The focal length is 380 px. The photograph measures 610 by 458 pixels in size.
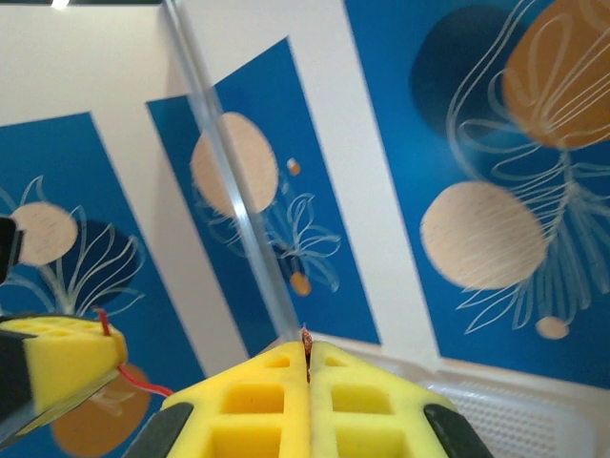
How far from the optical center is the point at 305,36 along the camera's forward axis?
61.5 cm

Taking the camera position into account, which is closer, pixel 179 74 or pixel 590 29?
pixel 590 29

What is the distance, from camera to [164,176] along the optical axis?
776 millimetres

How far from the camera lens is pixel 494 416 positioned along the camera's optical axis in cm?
58.1

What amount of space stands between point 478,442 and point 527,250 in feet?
1.730

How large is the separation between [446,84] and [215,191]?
542 mm

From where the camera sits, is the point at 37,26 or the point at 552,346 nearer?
the point at 552,346

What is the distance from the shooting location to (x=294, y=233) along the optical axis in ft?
2.698

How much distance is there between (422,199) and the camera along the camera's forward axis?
0.581m

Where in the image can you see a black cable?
(305,336)

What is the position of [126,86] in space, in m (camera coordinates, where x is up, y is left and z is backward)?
(0.281, 0.349, -0.733)

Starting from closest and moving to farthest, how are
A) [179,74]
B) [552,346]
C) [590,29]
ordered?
[590,29] < [552,346] < [179,74]

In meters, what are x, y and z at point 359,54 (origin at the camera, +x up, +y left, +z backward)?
(0.263, -0.086, -0.563)

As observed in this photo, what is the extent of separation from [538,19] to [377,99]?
0.220 metres

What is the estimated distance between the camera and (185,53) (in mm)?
796

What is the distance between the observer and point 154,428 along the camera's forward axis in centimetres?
5.8

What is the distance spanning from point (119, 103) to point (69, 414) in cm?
56.8

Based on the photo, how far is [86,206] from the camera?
67.2 cm
